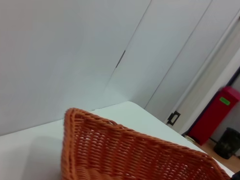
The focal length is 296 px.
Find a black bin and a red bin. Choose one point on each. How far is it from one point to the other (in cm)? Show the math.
Black bin: pixel (230, 142), depth ≈ 308.8 cm
Red bin: pixel (217, 114), depth ≈ 298.6 cm
Offset across the image ≈ 34.0 cm
Depth offset = 308.8 - 298.6 = 10.2 cm
Total distance = sqrt(offset across the image^2 + depth offset^2) = sqrt(34.0^2 + 10.2^2) = 35.5 cm
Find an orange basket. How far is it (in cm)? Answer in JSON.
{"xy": [133, 170], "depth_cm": 54.5}
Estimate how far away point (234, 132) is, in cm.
308.3
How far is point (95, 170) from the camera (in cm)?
53.1
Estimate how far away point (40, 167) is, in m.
0.49
